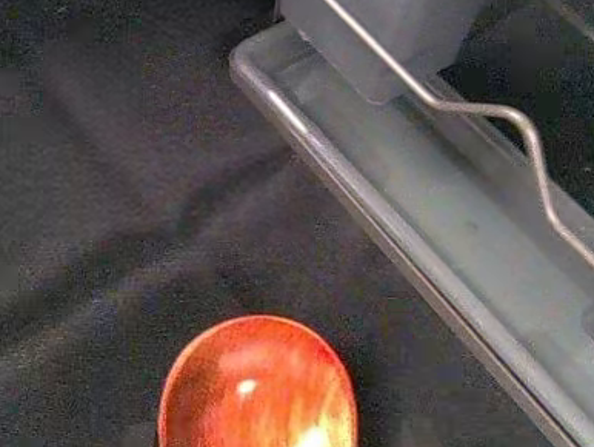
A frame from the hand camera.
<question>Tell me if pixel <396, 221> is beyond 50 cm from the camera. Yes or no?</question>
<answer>No</answer>
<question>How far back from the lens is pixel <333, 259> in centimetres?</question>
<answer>24.8</answer>
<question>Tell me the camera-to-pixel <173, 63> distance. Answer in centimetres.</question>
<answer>28.0</answer>
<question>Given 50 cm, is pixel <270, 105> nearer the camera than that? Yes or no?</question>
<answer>Yes</answer>
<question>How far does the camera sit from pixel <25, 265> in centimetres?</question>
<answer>23.8</answer>
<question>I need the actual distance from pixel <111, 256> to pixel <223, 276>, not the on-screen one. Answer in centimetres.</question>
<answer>4.7</answer>
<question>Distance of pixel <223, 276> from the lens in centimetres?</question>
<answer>24.2</answer>
